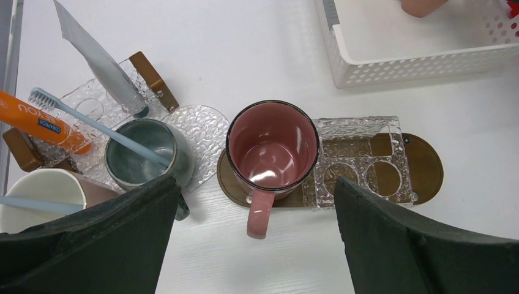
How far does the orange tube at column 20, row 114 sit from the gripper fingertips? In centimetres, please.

27.3 cm

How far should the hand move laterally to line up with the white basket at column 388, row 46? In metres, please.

right: 0.212 m

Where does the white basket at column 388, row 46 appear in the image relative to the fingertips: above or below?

above

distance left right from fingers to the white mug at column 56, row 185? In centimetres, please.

left: 21.4 cm

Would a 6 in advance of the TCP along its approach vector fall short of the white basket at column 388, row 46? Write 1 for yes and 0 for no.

1

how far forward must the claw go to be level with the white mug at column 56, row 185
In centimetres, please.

6.2 cm

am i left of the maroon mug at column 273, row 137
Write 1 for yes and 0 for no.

1

